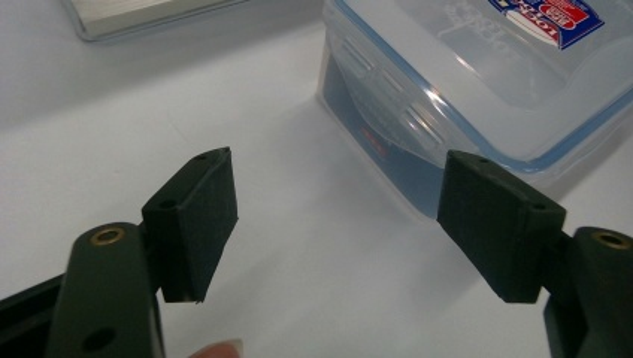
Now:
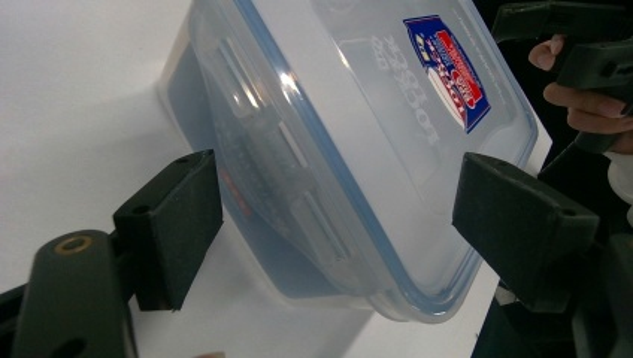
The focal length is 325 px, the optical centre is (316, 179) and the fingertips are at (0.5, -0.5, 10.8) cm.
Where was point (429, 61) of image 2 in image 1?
[507, 6]
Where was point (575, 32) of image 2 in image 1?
out of view
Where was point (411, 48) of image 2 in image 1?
[486, 2]
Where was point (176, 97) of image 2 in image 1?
[327, 91]
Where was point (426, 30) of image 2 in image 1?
out of view
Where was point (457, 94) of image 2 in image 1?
[547, 22]
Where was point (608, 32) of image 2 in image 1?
out of view
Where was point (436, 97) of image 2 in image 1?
[518, 30]
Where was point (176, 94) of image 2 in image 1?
[327, 89]
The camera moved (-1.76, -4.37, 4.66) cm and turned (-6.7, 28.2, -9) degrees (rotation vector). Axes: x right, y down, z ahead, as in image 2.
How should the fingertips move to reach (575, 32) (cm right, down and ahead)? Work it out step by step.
In image 1: out of view, so can't triangulate
Estimated depth: about 23.3 cm
Right of the camera: about 18.8 cm
Down from the camera: about -10.7 cm
From the fingertips = (right, down, depth) - fingertips = (18.8, -10.7, 23.3) - (0.5, -0.5, 10.8) = (18.3, -10.2, 12.5) cm
If I closed now, would that point be between the fingertips? no
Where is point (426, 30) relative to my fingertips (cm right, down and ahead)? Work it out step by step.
In image 1: out of view, so can't triangulate
Estimated depth: about 13.4 cm
Right of the camera = (x - centre x) * depth / focal length = (426 - 316) * 13.4 / 325 = 4.5 cm
Down from the camera = (y - centre y) * depth / focal length = (30 - 179) * 13.4 / 325 = -6.1 cm
From the fingertips = (right, down, depth) - fingertips = (4.5, -6.1, 13.4) - (0.5, -0.5, 10.8) = (4.0, -5.6, 2.6) cm
If I closed now, would that point be between the fingertips? no
